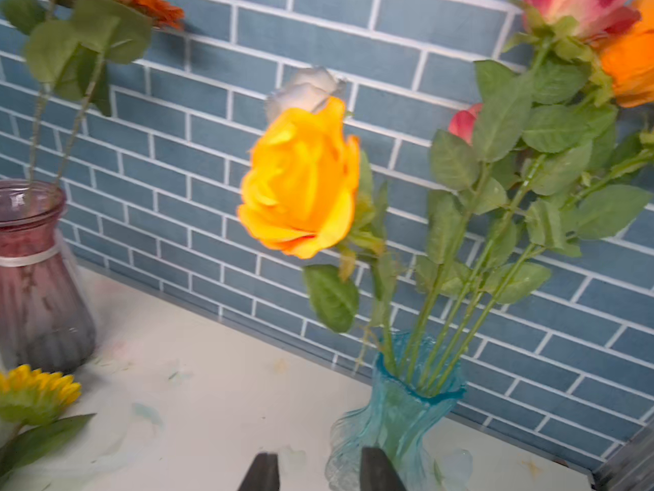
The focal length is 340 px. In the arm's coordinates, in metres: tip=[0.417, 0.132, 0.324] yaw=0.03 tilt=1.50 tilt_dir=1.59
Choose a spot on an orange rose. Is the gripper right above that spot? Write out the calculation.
Orange rose: at (643, 56)
Spot straight below the gripper: below the picture
Offset right in the picture ≈ 0.232 m
Offset up in the picture ≈ 0.251 m
Picture right, in the arm's axes = (cos(yaw), sin(yaw)) = (cos(0.03), sin(0.03)) = (1.000, 0.030)
Picture up, in the arm's axes = (-sin(yaw), cos(yaw)) = (-0.030, 1.000)
Move = offset right × picture right + offset up × picture up = 0.232 × (1.000, 0.030) + 0.251 × (-0.030, 1.000) = (0.224, 0.258) m
Goal = tip + move = (0.417, 0.132) + (0.224, 0.258) = (0.641, 0.390) m
Distance to move = √(0.224² + 0.258²) = 0.342 m
Lined up (within 0.02 m)? 0.342 ≥ 0.02, so no
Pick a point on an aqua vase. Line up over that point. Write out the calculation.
Aqua vase: at (392, 425)
Spot straight below the gripper: below the picture
Offset right in the picture ≈ 0.105 m
Offset up in the picture ≈ 0.145 m
Picture right, in the arm's axes = (cos(yaw), sin(yaw)) = (cos(0.03), sin(0.03)) = (1.000, 0.030)
Picture up, in the arm's axes = (-sin(yaw), cos(yaw)) = (-0.030, 1.000)
Move = offset right × picture right + offset up × picture up = 0.105 × (1.000, 0.030) + 0.145 × (-0.030, 1.000) = (0.101, 0.148) m
Goal = tip + move = (0.417, 0.132) + (0.101, 0.148) = (0.518, 0.280) m
Distance to move = √(0.101² + 0.148²) = 0.179 m
Lined up before moving (within 0.02 m)? 0.179 ≥ 0.02, so no
